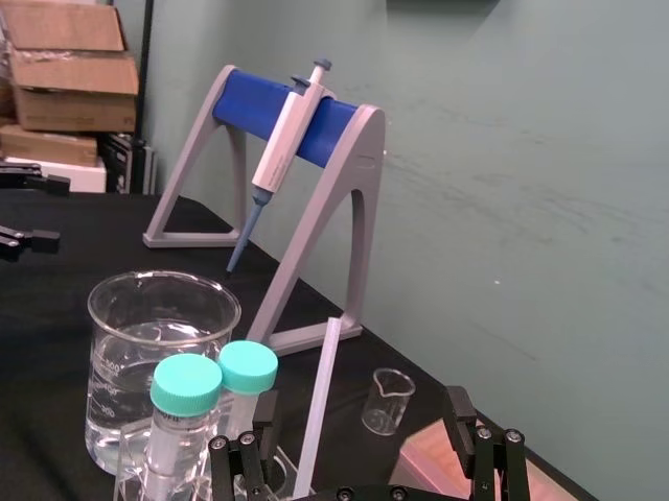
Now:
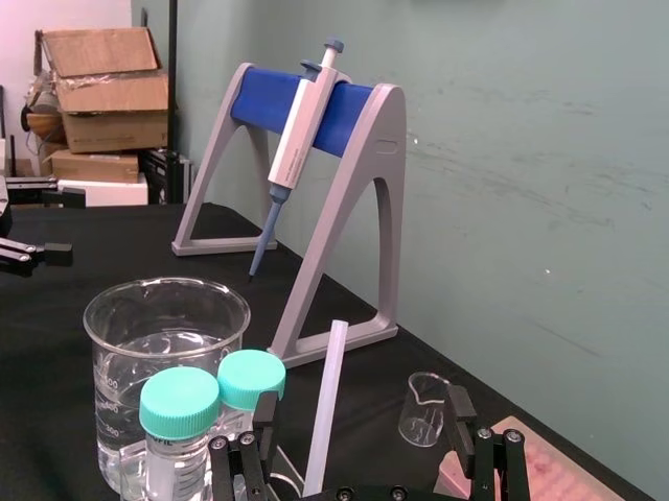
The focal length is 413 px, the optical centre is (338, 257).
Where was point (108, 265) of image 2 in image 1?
[78, 253]
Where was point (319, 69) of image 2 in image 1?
[307, 84]
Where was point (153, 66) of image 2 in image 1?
[119, 47]
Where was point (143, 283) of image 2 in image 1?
[138, 275]
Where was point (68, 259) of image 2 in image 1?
[54, 246]
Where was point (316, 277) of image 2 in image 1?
[293, 277]
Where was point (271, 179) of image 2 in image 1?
[255, 182]
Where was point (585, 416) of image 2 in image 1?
[522, 414]
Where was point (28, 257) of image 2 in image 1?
[17, 242]
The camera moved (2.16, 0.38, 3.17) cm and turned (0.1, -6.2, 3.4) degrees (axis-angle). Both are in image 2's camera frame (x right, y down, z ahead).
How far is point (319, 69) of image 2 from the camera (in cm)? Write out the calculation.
Same point in image 1: (307, 84)
Lens distortion: small
With the camera's turn undone = (307, 84) rotated by (-0.1, 6.2, -3.4) degrees = (342, 86)
Parallax in x = 342 - 319 = 23 px
Pixels from centre = 342 - 338 = 4 px
Depth = (focal length * move right - pixels from centre * move ahead) / parallax = (413 * 2.16 - 4 * 3.17) / 23 = (892.08 - 12.68) / 23 = 879.4 / 23 = 38.2 cm
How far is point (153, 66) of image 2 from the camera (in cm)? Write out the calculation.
Same point in image 1: (119, 47)
Lens distortion: small
With the camera's turn undone = (119, 47) rotated by (-0.1, 6.2, -3.4) degrees = (162, 70)
Parallax in x = 162 - 153 = 9 px, too small to triangulate
Estimated depth: about 168.4 cm
